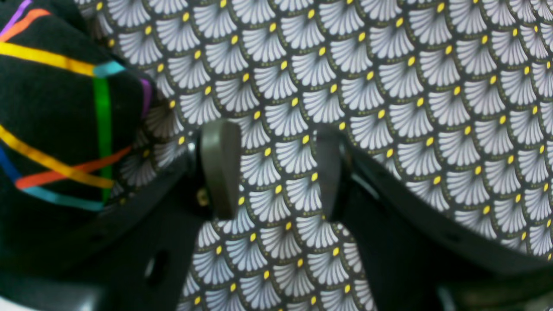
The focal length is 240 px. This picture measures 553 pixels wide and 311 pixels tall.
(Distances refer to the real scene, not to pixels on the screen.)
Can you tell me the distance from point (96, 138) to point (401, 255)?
0.164m

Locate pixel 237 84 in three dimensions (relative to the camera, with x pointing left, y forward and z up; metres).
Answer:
(0.027, 0.163, 0.049)

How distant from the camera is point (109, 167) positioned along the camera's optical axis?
0.500ft

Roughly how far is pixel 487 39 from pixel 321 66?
0.116m

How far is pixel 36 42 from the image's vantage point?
0.415 ft

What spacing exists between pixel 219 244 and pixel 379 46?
175 mm

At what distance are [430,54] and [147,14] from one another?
195 mm

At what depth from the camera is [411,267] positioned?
60 millimetres

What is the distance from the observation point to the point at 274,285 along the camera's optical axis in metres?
0.167

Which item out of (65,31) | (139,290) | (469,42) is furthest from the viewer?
(469,42)

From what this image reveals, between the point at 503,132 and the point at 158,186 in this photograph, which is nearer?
the point at 158,186

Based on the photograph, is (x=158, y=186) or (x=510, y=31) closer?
(x=158, y=186)

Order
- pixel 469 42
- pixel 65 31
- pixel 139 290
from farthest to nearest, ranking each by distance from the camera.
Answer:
1. pixel 469 42
2. pixel 65 31
3. pixel 139 290

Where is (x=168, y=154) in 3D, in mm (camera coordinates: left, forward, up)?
(76, 165, 1)

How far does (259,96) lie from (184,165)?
3.57 inches

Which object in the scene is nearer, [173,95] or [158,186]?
[158,186]

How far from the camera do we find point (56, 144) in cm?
13.1

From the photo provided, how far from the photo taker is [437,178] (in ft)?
0.541

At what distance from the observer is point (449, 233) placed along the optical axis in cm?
5.5

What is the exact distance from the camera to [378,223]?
0.072 metres

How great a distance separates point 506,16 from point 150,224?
244mm

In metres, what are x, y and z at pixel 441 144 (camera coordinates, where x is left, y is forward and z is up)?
(-0.114, 0.164, 0.008)

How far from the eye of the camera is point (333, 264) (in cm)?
16.7
